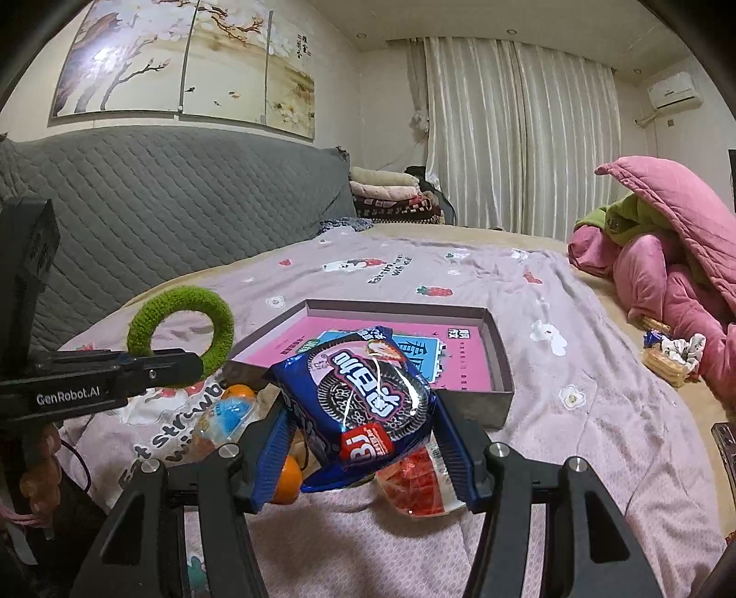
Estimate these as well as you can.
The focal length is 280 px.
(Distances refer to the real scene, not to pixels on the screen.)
Going straight from pixel (376, 122) to pixel (236, 487) covers 326.0 centimeters.
Between pixel (453, 457) and pixel (411, 265), the distance is 68.7 centimeters.
For pixel (269, 511) versus pixel (376, 122), closer to the camera is pixel (269, 511).
